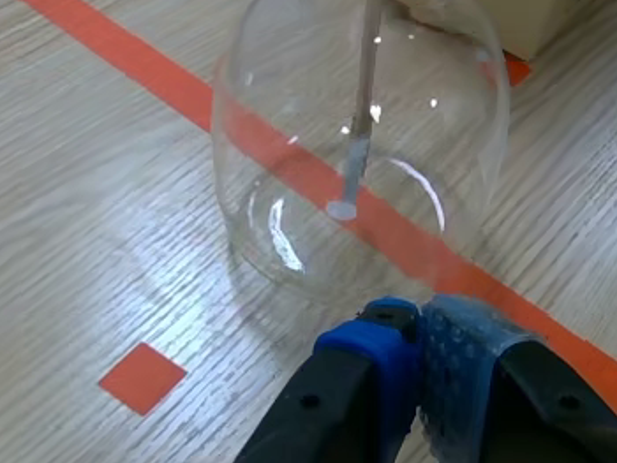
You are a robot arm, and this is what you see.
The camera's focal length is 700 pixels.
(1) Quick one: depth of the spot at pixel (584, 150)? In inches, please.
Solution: I'd say 11.5 in.
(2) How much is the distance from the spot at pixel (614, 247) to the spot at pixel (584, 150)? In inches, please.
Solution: ~2.0 in
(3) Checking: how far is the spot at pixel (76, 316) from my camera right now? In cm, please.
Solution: 23.3 cm.
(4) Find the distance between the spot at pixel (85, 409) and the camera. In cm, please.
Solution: I'd estimate 21.3 cm.
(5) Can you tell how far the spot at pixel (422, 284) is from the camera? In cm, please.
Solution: Around 24.2 cm.
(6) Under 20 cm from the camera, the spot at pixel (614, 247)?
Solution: No.
